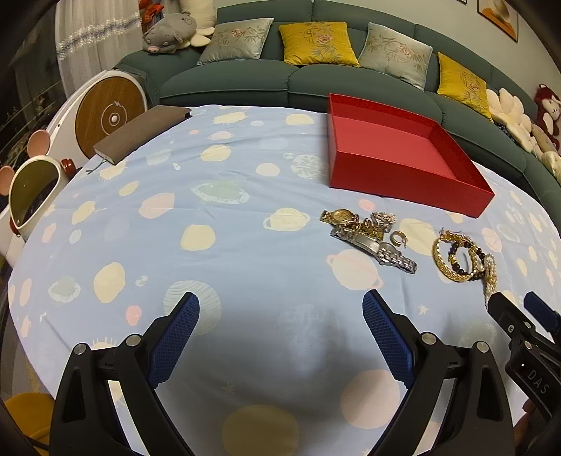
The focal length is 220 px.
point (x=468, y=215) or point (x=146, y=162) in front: point (x=468, y=215)
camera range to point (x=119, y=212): 22 centimeters
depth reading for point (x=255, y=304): 16 centimeters
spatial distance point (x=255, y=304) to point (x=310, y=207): 11 centimeters
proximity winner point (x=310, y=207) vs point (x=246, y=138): point (x=310, y=207)
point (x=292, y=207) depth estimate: 22 centimeters
